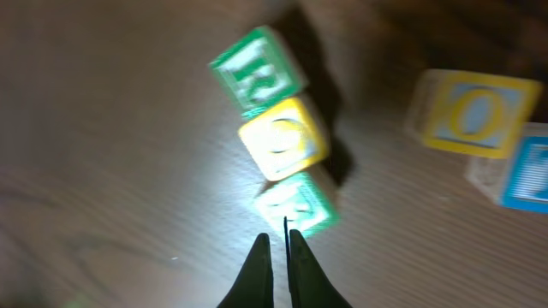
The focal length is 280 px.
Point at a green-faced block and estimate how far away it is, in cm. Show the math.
Location: (297, 199)
Endpoints: (268, 222), (332, 189)
Size in pixels = sqrt((332 - 268)**2 + (222 - 189)**2) = 72 px
Real size ~ 3.6 cm
Distance from the camera = focal length * real size / size in pixels = 280 * 3.6 / 72 = 14.0 cm
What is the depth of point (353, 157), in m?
0.15
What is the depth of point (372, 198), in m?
0.15
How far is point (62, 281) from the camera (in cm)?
23.8
